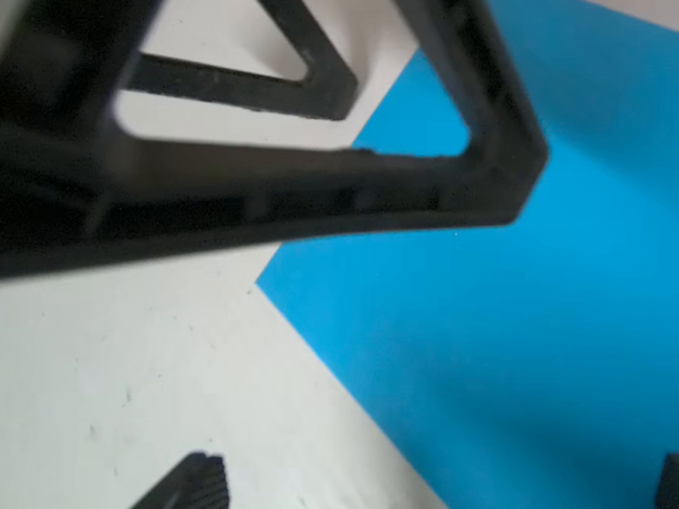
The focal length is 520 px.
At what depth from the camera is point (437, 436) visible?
12.3 cm

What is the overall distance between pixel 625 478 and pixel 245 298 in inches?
4.40

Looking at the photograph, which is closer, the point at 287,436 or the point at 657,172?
the point at 657,172

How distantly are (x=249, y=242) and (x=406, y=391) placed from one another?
0.236ft

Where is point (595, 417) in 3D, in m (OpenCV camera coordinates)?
(0.053, 0.031, 0.104)

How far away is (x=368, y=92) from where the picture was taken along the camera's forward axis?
163 mm

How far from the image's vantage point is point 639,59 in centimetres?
11.5

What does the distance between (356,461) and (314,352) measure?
0.094 ft

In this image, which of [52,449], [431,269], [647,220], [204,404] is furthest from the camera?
[52,449]

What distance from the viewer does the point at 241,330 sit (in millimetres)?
166

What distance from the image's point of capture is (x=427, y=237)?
0.451 feet

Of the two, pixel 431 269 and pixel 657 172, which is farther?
pixel 431 269

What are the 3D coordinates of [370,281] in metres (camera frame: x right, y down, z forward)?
(0.010, 0.006, 0.144)

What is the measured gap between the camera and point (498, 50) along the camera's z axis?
69mm

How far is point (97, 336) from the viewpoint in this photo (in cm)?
20.2

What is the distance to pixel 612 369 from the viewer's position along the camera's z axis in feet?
0.343

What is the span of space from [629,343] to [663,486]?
0.026m

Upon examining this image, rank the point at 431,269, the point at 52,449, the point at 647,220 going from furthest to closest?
the point at 52,449 > the point at 431,269 > the point at 647,220

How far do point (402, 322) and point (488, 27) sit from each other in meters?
0.083

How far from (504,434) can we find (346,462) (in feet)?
0.133

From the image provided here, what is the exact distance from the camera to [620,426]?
0.101m

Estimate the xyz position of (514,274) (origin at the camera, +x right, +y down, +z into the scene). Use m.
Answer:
(0.043, 0.005, 0.121)

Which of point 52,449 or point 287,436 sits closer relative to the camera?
point 287,436
